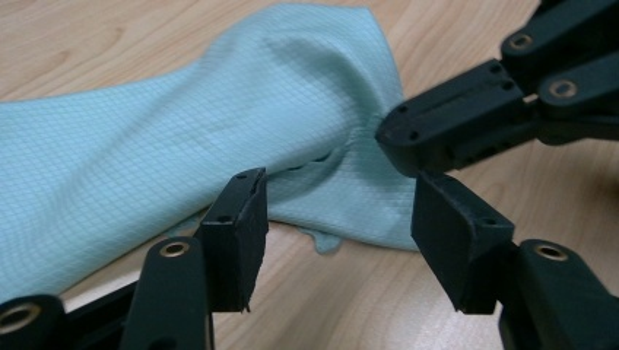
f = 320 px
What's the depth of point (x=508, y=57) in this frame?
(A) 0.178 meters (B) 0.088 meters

B

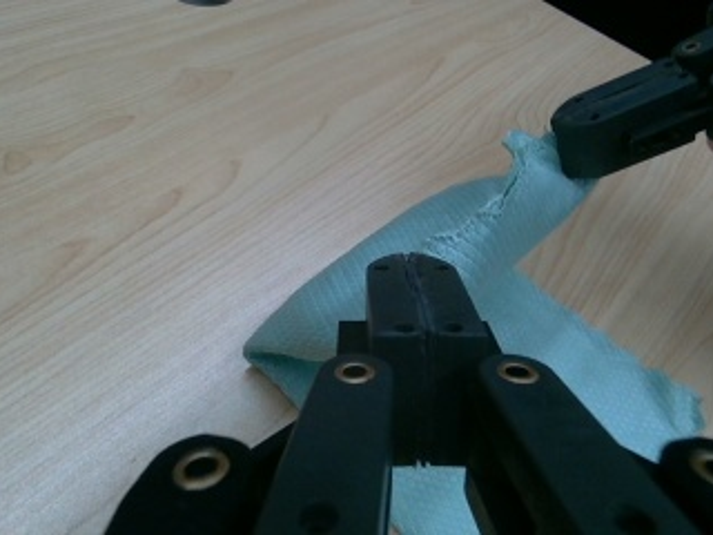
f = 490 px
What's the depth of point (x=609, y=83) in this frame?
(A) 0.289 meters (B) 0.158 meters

B

